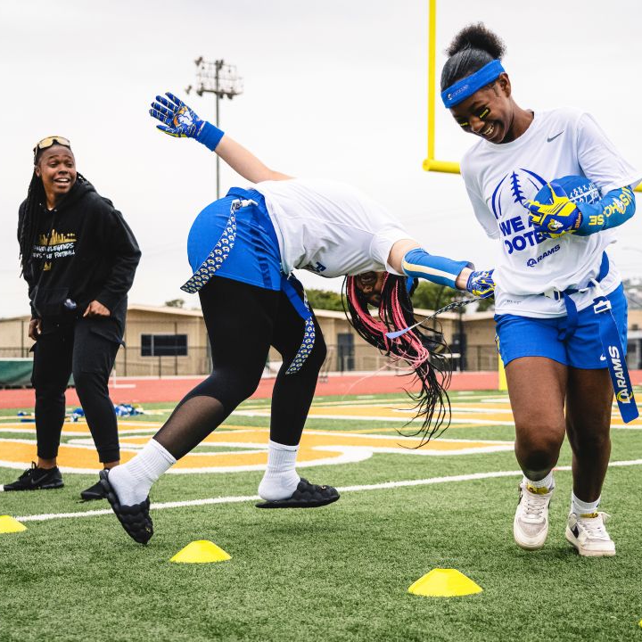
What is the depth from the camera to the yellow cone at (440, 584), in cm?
293.9
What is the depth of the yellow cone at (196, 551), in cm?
343.8
